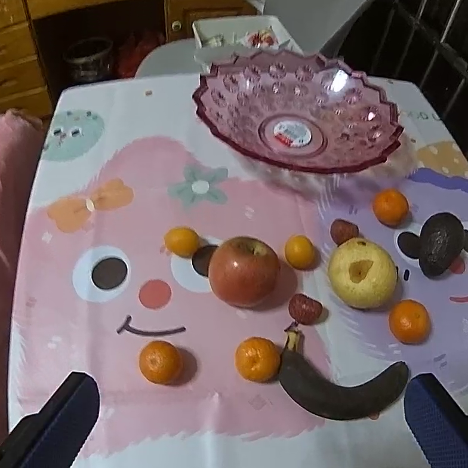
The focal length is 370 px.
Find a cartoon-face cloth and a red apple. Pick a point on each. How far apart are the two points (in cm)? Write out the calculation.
Cartoon-face cloth: at (224, 435), depth ≈ 31.0 cm
Red apple: at (243, 272), depth ≈ 32.6 cm
Difference across the image ≈ 14.8 cm
Depth difference = 32.6 - 31.0 = 1.6 cm
Straight-line distance = √(difference across the image² + depth difference²) = √(14.8² + 1.6²) = 14.9 cm
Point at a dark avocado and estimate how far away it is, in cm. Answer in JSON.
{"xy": [437, 245], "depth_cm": 37.5}
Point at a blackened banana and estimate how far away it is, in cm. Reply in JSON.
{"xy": [339, 389], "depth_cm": 31.7}
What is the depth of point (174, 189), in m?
0.431
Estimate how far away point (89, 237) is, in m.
0.392
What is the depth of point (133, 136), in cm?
47.0
